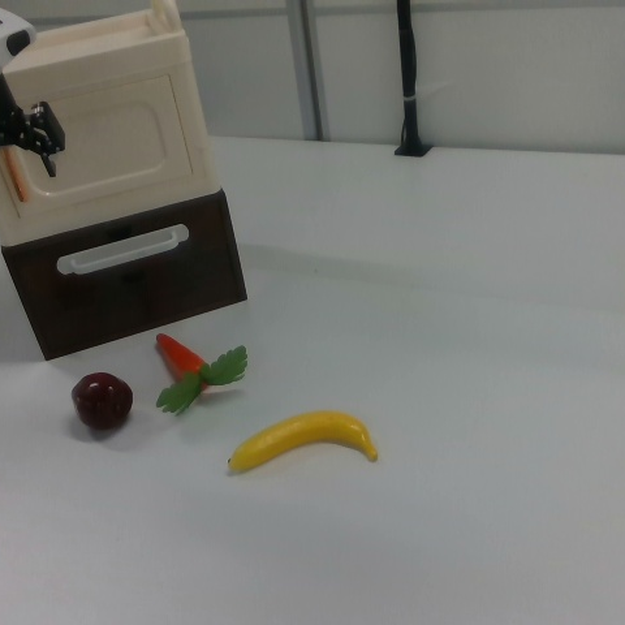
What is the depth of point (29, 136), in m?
0.973
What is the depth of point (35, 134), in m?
0.988
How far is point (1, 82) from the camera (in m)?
0.898
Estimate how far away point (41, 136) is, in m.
0.991
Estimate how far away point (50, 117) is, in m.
0.966
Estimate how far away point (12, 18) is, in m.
0.889
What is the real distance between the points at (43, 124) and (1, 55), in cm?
10.0
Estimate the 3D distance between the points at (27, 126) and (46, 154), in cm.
3.8
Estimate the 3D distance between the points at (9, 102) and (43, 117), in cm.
4.1
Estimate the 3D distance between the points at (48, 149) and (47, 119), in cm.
4.9
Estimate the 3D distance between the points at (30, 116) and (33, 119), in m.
0.005
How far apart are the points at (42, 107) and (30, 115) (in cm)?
1.7
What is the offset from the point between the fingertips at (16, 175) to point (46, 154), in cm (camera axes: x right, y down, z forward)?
5.2, -2.0, -3.8
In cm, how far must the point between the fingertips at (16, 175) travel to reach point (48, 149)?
7.3
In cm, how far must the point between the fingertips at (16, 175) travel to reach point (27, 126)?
7.9
